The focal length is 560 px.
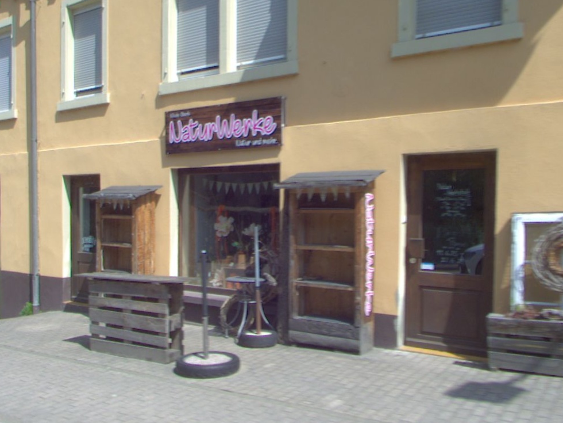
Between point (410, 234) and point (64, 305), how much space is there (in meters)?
6.15

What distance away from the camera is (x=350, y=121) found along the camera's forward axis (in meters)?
6.65

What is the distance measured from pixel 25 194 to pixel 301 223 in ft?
19.6

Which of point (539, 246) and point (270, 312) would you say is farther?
point (270, 312)

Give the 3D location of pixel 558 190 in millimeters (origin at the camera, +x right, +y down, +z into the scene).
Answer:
(2594, -180, 5524)

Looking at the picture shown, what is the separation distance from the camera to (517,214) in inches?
223

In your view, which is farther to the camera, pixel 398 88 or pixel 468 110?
pixel 398 88

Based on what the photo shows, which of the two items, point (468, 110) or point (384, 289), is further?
point (384, 289)

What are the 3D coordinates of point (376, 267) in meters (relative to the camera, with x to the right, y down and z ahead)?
(1.05, 0.60, 6.39)

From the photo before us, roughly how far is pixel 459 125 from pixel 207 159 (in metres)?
3.40

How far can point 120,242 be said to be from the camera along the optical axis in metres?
8.43

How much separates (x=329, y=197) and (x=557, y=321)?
262 cm

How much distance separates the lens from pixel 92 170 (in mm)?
9047

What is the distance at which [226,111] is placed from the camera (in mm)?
7490

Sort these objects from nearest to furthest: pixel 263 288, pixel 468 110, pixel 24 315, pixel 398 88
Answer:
pixel 468 110
pixel 398 88
pixel 263 288
pixel 24 315

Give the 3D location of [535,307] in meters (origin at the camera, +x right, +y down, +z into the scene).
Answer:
(2.40, 0.87, 5.51)

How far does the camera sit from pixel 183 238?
8.33 metres

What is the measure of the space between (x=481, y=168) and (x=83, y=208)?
6801mm

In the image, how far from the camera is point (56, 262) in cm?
962

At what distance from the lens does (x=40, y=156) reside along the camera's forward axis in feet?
32.1

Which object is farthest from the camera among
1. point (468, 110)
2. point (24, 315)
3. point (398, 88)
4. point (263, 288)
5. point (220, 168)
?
point (24, 315)

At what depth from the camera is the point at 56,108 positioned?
31.7 ft

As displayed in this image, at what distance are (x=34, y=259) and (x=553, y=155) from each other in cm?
844
